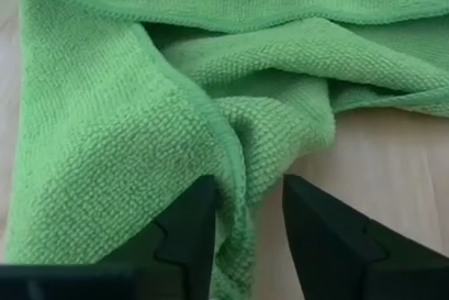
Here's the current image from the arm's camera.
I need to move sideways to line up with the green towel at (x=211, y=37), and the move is 0.5 in left.
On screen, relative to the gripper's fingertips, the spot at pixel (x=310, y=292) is lower.
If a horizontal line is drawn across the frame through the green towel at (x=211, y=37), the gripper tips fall below it.
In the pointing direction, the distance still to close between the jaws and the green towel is 2.5 in.
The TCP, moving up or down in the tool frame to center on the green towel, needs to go 1.6 in up.
